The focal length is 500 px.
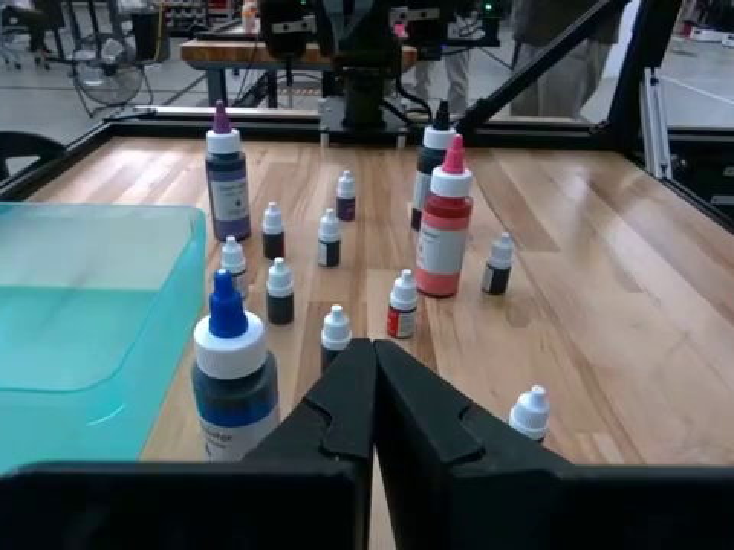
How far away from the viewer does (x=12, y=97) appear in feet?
11.800

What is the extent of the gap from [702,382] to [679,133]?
0.570m

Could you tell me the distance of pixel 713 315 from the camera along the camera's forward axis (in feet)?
1.273

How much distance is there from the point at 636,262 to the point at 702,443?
20.6 cm

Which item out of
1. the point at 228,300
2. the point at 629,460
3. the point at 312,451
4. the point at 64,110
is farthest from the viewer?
the point at 64,110

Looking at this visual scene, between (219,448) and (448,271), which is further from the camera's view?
(448,271)

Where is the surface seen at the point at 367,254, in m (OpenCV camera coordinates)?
(0.000, -0.018, 0.441)

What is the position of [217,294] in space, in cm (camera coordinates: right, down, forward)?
(-5.5, 0.7, 17.9)

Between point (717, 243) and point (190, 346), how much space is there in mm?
489

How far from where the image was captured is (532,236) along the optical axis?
490mm

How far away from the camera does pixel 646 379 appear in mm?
324

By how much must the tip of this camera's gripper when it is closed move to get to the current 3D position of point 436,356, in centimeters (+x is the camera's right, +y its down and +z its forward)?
(4.3, 3.4, 22.1)

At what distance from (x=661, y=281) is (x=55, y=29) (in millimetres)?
4564

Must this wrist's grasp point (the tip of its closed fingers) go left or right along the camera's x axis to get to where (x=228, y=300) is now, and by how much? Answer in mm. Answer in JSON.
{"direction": "left", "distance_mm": 54}

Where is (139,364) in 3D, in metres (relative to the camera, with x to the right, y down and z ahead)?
(-0.110, 0.043, 0.231)

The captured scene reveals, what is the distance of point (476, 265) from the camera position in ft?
1.422

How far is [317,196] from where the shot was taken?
1.803 ft

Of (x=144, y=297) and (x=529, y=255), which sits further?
(x=529, y=255)

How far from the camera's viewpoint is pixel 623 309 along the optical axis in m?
0.388

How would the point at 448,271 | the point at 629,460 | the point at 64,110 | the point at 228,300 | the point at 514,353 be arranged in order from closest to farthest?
the point at 228,300
the point at 629,460
the point at 514,353
the point at 448,271
the point at 64,110

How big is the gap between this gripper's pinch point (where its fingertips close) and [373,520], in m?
0.155

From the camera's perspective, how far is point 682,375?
1.082 feet

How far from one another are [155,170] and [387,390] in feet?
1.978

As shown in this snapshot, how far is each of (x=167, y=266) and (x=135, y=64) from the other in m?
3.879

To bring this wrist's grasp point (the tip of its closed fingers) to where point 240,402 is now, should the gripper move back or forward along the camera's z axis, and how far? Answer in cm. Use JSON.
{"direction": "forward", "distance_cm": 7.5}

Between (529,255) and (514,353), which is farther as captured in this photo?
(529,255)

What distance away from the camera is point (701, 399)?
312 mm
